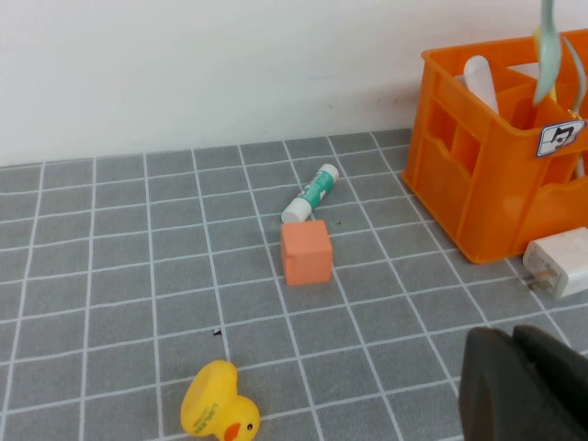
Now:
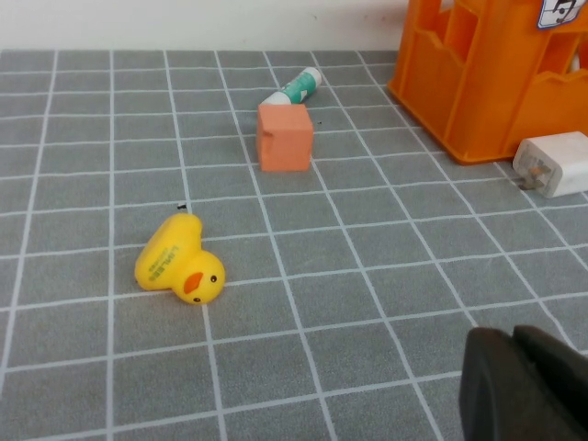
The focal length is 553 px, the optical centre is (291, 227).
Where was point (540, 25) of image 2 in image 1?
[539, 154]
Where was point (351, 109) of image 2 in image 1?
[368, 204]
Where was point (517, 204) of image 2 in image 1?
[527, 307]
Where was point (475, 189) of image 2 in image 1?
[487, 292]
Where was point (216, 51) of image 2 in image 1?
[239, 146]
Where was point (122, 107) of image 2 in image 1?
[158, 220]
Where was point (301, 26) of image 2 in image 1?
[317, 115]
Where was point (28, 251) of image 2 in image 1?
[87, 393]
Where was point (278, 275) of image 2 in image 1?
[307, 405]
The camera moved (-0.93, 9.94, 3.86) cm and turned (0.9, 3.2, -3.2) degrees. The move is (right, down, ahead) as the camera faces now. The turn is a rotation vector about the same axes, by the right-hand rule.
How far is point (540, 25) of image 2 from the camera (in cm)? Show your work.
Match in image 1: (539, 154)
Lens distortion: small
With the camera's turn undone = (539, 154) rotated by (-0.9, -3.2, 3.2) degrees = (506, 177)
Disparity in y = 177 - 25 = 152 px
Pixels from centre = 177 - 227 = -50 px
Depth = (focal length * move down - pixels from centre * move ahead) / disparity = (553 * 9.94 - (-50) * 3.86) / 152 = (5496.82 - (-193)) / 152 = 5689.82 / 152 = 37.4 cm
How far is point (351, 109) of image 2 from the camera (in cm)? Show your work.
Match in image 1: (368, 204)
Lens distortion: small
With the camera's turn undone = (368, 204) rotated by (-0.9, -3.2, 3.2) degrees = (338, 216)
Disparity in y = 216 - 109 = 107 px
Pixels from centre = 216 - 227 = -11 px
Depth = (focal length * move down - pixels from centre * move ahead) / disparity = (553 * 9.94 - (-11) * 3.86) / 107 = (5496.82 - (-42.46)) / 107 = 5539.28 / 107 = 51.8 cm
